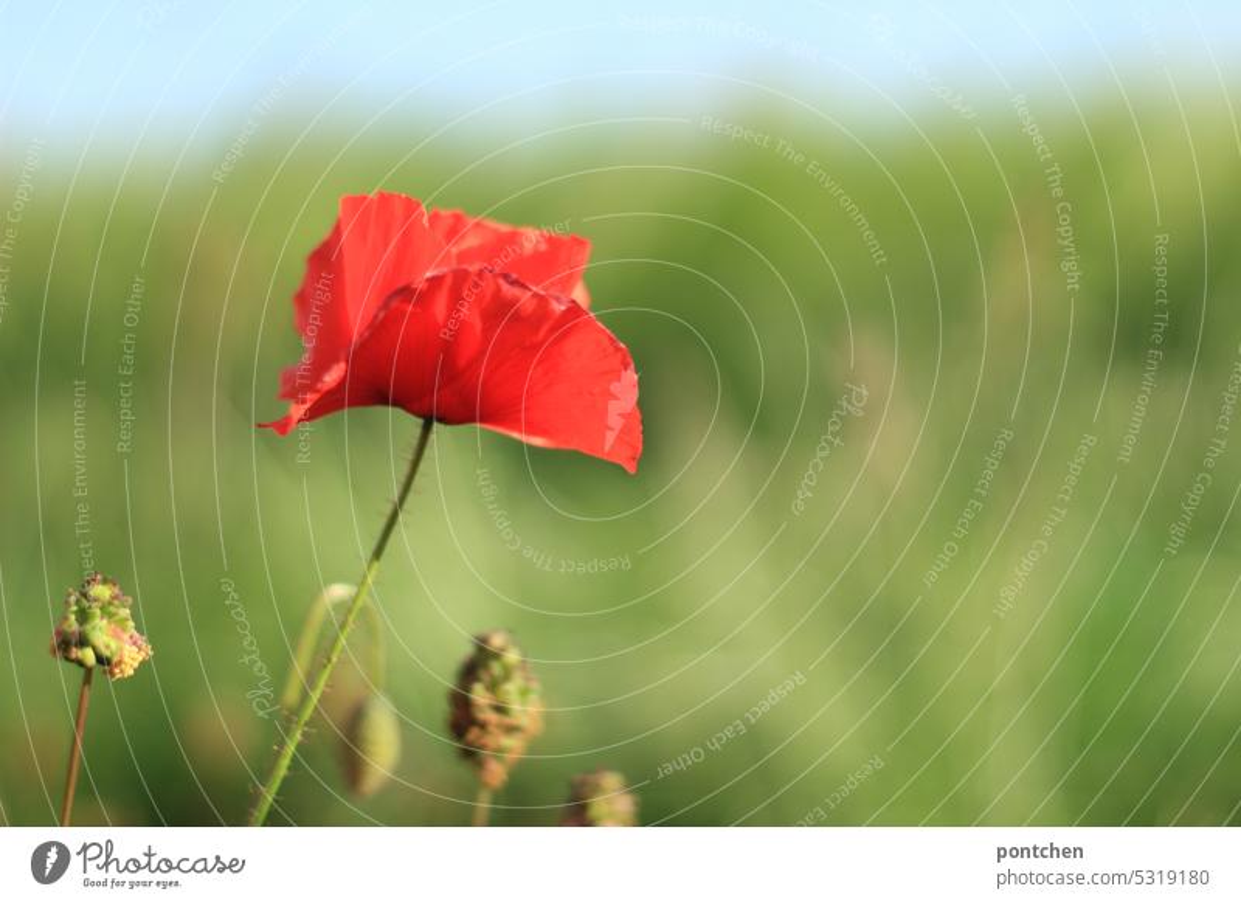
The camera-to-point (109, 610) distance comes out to 0.33 m.
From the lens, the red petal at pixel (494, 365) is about 0.34 m away.
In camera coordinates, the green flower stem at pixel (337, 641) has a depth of 0.32 m.
